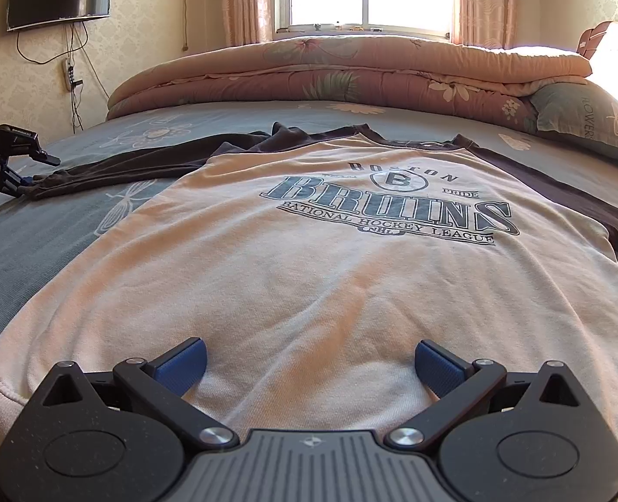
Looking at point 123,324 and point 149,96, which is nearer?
point 123,324

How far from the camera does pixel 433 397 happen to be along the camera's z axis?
0.385 feet

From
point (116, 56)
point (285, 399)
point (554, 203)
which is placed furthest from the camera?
point (116, 56)

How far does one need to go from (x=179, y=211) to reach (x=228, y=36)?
8.494ft

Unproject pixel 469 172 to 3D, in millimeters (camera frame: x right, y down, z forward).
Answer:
(190, -96, 344)

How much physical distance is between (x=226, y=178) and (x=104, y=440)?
1.048 ft

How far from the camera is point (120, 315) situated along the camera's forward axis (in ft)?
0.539

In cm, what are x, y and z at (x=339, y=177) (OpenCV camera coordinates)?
(3.1, -7.7, 32.8)

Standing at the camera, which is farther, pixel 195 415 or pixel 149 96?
pixel 149 96

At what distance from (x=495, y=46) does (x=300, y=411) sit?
2.558m

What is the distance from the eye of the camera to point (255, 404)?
11.7 cm

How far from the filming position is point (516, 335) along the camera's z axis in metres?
0.144

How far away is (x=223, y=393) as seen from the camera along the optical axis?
12.6 cm

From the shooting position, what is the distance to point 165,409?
63 millimetres

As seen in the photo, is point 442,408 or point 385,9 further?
point 385,9

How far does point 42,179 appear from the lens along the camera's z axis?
15.52 inches

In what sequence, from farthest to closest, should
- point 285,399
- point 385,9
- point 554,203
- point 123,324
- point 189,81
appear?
1. point 385,9
2. point 189,81
3. point 554,203
4. point 123,324
5. point 285,399

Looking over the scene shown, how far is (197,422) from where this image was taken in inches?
2.37

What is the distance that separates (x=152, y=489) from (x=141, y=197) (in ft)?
1.092

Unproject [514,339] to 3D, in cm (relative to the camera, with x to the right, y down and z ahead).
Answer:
(10.9, 4.6, 14.2)

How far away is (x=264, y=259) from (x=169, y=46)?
8.360 feet

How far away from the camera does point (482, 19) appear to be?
1594 mm

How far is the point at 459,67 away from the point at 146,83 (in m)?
1.179
